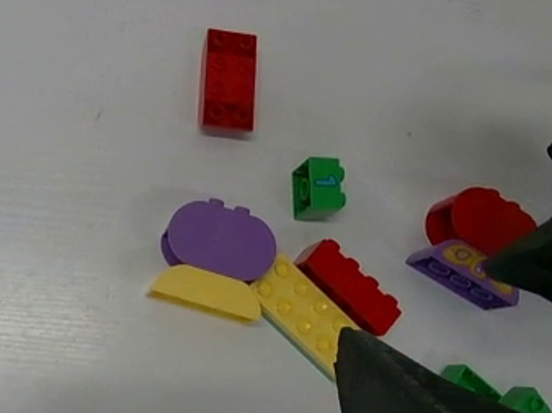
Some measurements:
Taking the purple brick at pixel (451, 262) as reference, the yellow lego at pixel (294, 306) appears on the left side in the photo.
If the robot picked up the purple brick at pixel (451, 262), it would carry it to the small green brick at pixel (320, 196) by moving it to the left in the frame.
For the purple brick at pixel (451, 262) to get to the purple round lego at pixel (222, 240), it must be dragged across the image to the left.
